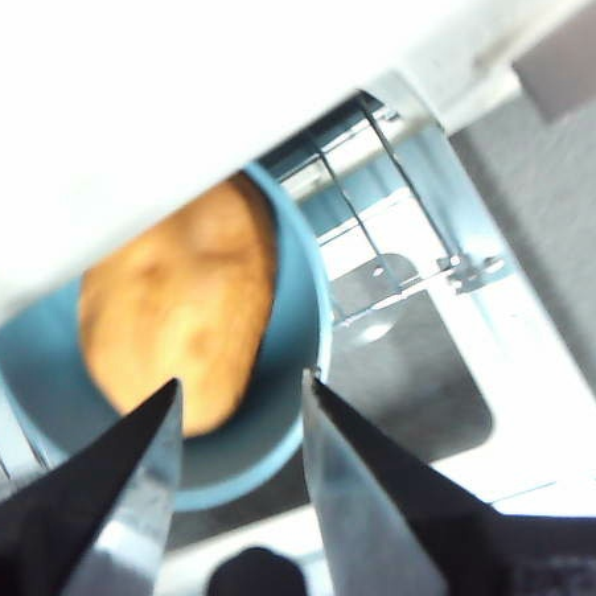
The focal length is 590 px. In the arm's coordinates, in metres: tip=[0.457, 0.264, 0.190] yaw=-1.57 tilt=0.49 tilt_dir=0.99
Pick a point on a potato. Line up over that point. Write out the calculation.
Potato: at (180, 317)
Going straight down, the gripper lands at: (311, 350)
Gap right in the image ≈ -0.034 m
Gap up in the image ≈ 0.010 m
Image right, in the arm's axes = (cos(yaw), sin(yaw)) = (cos(-1.57), sin(-1.57)) = (0.001, -1.000)
Image up, in the arm's axes = (-sin(yaw), cos(yaw)) = (1.000, 0.001)
Move = gap right * image right + gap up * image up = -0.034 * (0.001, -1.000) + 0.010 * (1.000, 0.001) = (0.010, 0.034) m
Target = tip + move = (0.457, 0.264) + (0.010, 0.034) = (0.467, 0.298) m
Distance to move = sqrt(0.010^2 + 0.034^2) = 0.035 m
Lined up to begin with (within 0.02 m)? 0.035 >= 0.02, so no
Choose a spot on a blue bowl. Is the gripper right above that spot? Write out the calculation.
Blue bowl: at (298, 307)
Going straight down, the gripper lands at: (311, 350)
Gap right in the image ≈ -0.008 m
Gap up in the image ≈ 0.011 m
Image right, in the arm's axes = (cos(yaw), sin(yaw)) = (cos(-1.57), sin(-1.57)) = (0.001, -1.000)
Image up, in the arm's axes = (-sin(yaw), cos(yaw)) = (1.000, 0.001)
Move = gap right * image right + gap up * image up = -0.008 * (0.001, -1.000) + 0.011 * (1.000, 0.001) = (0.011, 0.008) m
Target = tip + move = (0.457, 0.264) + (0.011, 0.008) = (0.468, 0.272) m
Distance to move = sqrt(0.011^2 + 0.008^2) = 0.014 m
Lined up (within 0.02 m)? 0.014 < 0.02, so yes
